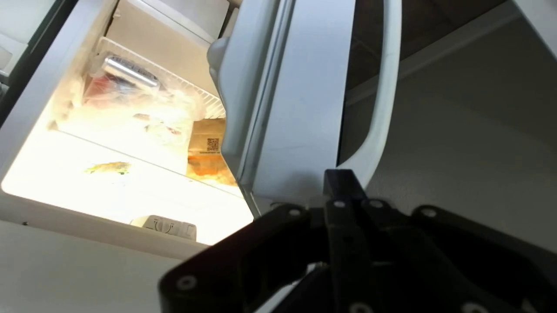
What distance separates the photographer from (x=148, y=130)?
47.30 inches

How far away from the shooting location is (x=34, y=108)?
2.016 feet

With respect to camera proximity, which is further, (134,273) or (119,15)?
(119,15)

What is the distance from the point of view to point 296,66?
230mm

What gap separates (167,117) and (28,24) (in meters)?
0.55

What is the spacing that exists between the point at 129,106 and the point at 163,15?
320 millimetres

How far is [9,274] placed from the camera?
47.6 centimetres

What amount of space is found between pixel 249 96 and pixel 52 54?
0.59 m

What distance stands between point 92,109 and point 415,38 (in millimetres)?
1308

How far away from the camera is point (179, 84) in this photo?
1.05m

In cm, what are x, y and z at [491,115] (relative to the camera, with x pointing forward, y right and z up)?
(109.6, 72.3, 14.7)

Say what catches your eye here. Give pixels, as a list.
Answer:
- handle (392, 56)

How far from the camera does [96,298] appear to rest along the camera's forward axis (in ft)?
1.72

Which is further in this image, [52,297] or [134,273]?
[134,273]

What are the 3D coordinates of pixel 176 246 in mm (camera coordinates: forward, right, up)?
(698, -228, -194)

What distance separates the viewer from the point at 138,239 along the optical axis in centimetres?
64.8

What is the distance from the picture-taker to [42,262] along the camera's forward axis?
1.662 ft

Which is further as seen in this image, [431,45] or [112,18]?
[431,45]
